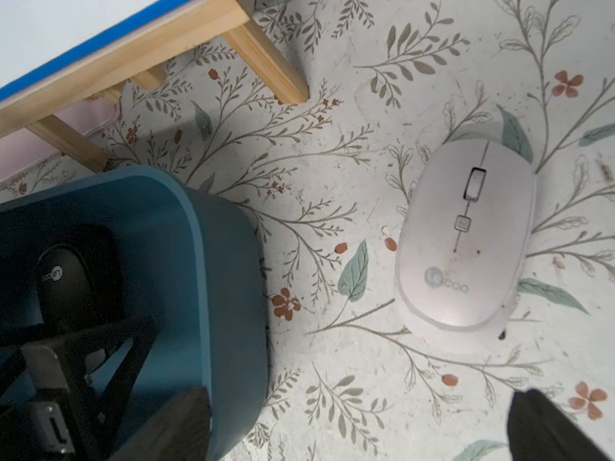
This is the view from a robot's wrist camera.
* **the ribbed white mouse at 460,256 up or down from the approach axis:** Down
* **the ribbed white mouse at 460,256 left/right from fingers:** Right by 4.3 cm
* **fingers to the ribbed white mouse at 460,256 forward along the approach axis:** 8.7 cm
